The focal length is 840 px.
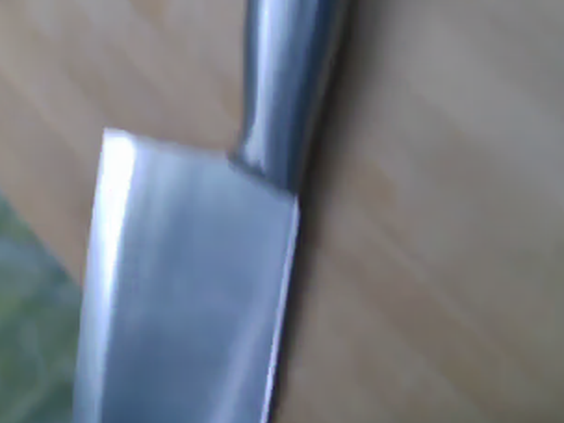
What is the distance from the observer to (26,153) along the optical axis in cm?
32.3

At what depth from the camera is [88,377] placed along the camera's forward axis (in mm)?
313

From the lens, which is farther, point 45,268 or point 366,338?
point 45,268

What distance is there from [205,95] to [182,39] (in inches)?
0.87

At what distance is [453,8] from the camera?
0.259m

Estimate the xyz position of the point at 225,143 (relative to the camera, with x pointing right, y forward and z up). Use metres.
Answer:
(-0.020, 0.289, 0.023)

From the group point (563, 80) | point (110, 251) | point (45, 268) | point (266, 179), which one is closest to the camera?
point (563, 80)

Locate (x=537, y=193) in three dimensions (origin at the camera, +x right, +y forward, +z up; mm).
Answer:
(74, 250, 5)

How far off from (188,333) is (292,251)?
0.050m

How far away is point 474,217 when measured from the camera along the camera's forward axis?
0.257 m

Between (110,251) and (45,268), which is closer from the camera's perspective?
(110,251)

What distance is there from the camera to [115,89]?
1.004ft

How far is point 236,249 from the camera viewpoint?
11.14 inches

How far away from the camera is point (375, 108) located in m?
0.268

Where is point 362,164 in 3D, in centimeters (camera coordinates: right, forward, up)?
(2.6, 27.0, 1.5)

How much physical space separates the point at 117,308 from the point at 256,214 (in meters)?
0.067

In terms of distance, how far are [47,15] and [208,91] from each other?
77 millimetres

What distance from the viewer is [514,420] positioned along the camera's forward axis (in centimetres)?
25.3

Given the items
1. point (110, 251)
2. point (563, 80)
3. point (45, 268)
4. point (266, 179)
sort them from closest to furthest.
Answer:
point (563, 80) < point (266, 179) < point (110, 251) < point (45, 268)

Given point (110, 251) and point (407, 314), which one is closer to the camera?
point (407, 314)

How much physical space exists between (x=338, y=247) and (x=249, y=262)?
0.031 m

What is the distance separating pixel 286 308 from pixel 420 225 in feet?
0.174

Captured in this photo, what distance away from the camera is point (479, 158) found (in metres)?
0.256
